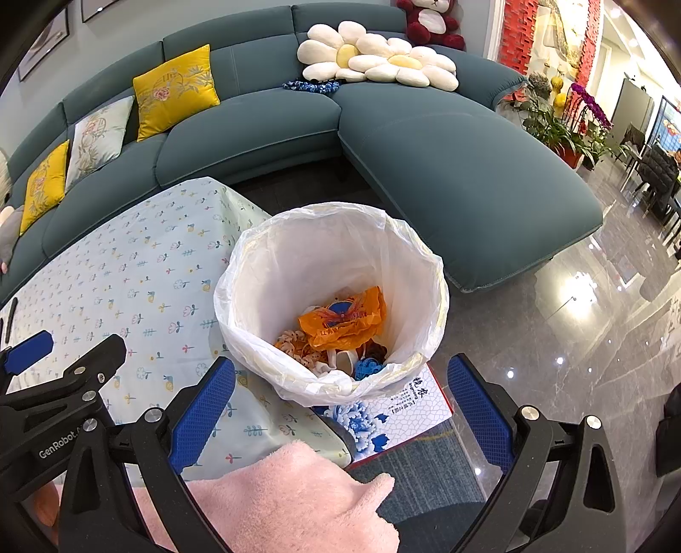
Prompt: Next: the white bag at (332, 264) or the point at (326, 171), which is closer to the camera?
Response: The white bag at (332, 264)

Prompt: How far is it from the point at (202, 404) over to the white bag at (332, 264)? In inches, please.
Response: ~14.0 in

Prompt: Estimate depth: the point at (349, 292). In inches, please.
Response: ~18.6 in

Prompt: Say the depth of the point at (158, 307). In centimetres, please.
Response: ~29.6 cm

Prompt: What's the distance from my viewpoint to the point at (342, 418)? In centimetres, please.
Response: ~43.1 cm

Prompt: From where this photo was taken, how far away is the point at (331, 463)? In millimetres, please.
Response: ~228 mm

